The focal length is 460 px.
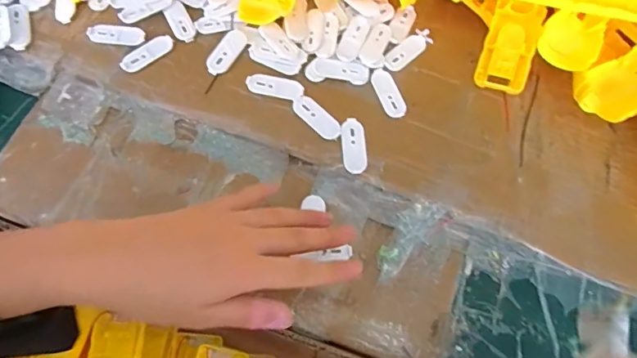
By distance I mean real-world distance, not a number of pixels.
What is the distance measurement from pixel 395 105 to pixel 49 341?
0.319 meters

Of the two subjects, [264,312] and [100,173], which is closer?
[264,312]

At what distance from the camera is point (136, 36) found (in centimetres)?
42.9

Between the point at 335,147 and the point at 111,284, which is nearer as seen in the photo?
the point at 111,284

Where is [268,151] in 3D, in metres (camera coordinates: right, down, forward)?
(-0.043, -0.024, 0.401)

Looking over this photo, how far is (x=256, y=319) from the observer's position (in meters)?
0.288

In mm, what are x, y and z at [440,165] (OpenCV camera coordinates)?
(106, -12, 400)

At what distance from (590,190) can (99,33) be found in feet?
1.535

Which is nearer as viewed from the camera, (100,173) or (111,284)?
(111,284)

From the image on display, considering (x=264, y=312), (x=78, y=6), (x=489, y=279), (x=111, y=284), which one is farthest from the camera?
(x=78, y=6)

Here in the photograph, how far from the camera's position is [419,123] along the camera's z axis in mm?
412

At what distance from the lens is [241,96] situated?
0.412m

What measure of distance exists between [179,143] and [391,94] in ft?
0.632

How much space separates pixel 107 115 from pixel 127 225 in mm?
170

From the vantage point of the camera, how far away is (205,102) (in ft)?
1.356

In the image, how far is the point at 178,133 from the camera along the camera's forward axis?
1.329 feet

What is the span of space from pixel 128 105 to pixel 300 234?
8.41 inches

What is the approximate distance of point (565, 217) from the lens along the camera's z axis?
402mm

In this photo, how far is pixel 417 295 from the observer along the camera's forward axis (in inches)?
14.63

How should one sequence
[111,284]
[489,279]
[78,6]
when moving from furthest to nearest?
1. [78,6]
2. [489,279]
3. [111,284]

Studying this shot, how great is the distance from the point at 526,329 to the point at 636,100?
0.212 metres

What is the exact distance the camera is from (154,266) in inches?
10.32

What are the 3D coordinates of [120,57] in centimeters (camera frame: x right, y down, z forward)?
(-18.0, -11.1, 42.1)
